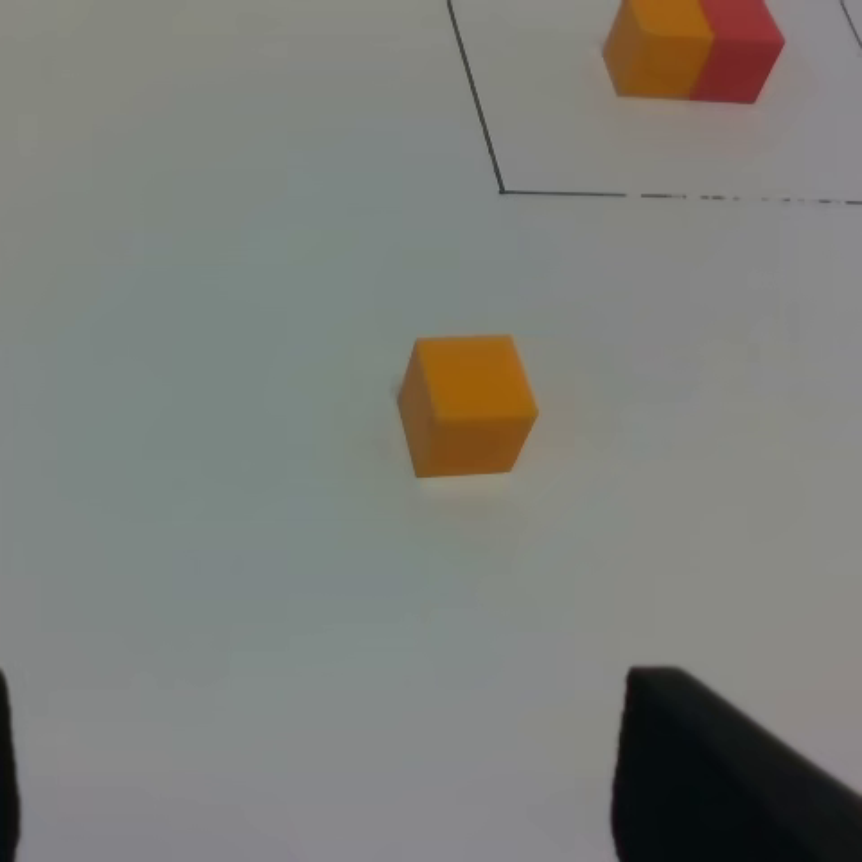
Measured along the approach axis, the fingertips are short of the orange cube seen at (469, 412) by 0.277 meters.
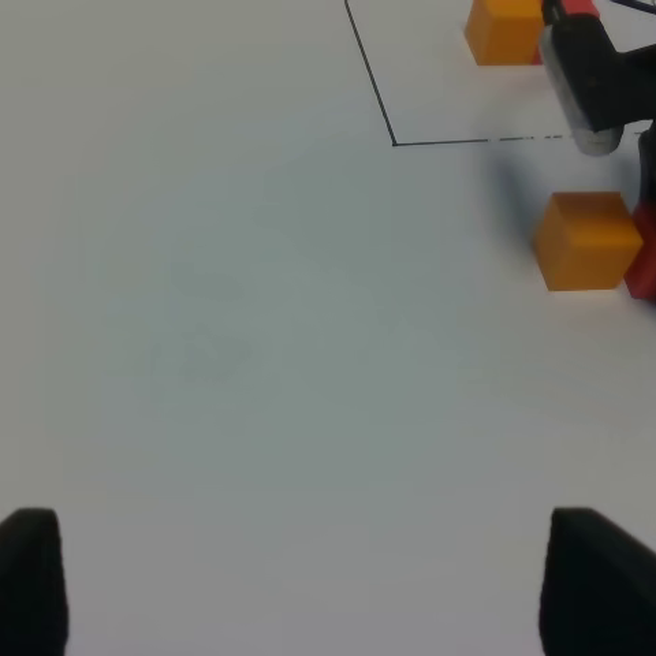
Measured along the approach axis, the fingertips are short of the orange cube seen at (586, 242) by 0.335 meters.
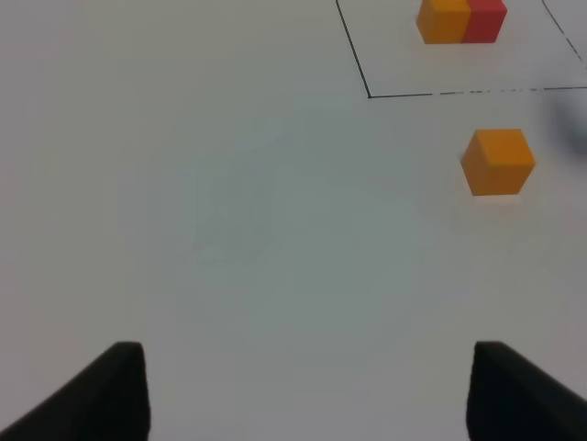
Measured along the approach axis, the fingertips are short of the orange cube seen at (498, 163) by 0.335 meters.
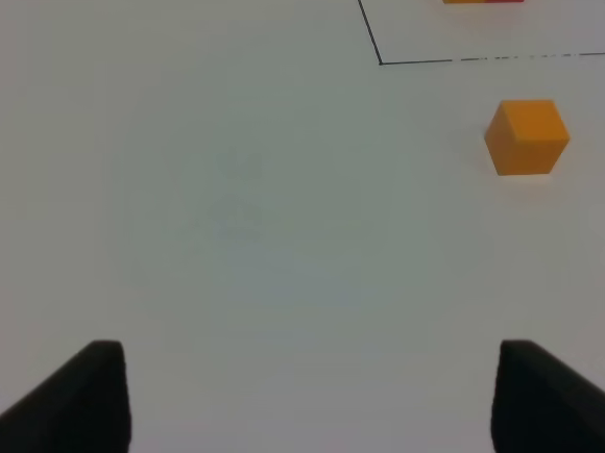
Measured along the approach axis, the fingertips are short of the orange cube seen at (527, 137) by 0.335 meters.
